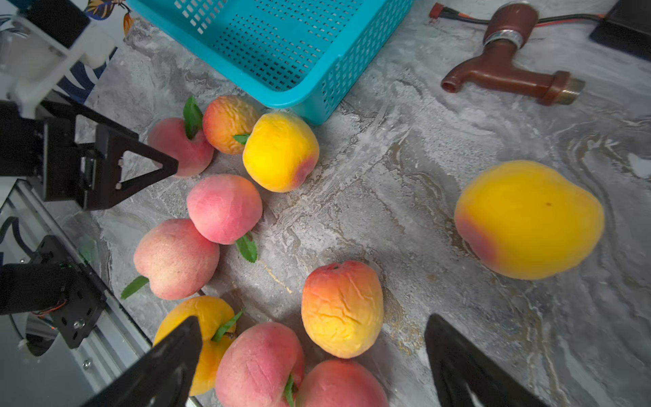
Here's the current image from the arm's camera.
- To protect a centred gripper from the blushed peach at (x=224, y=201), on which side should a bumper pad go, right or left?
- left
- A tool is carried from the blushed peach straight over to the brown faucet. Does it head right or left in the picture?
- right
- Suppose a robot must pull the brown faucet, not push it, so it lines up with the image centre. Which side of the brown faucet should the gripper hold, left or right?
- left
